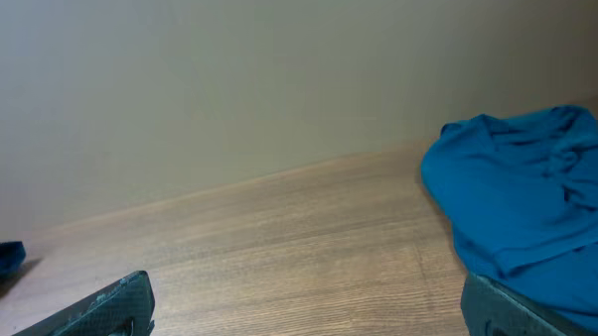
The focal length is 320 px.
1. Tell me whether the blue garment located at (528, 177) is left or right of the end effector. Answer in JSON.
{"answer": "right"}
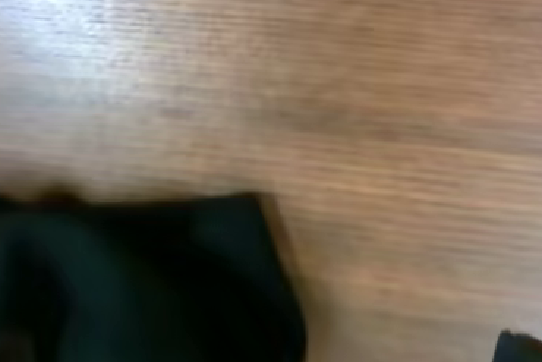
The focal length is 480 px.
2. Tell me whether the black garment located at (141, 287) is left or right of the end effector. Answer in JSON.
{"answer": "left"}
